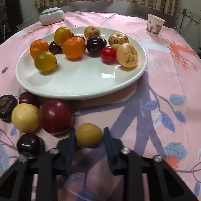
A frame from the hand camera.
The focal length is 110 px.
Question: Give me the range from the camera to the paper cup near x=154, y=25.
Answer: 27.1cm

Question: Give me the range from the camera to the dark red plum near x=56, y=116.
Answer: 10.6cm

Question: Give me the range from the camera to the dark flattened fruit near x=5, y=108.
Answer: 12.6cm

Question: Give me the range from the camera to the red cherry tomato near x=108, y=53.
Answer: 17.4cm

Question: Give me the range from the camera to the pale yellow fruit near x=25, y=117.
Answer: 10.4cm

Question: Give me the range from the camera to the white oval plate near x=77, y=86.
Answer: 16.1cm

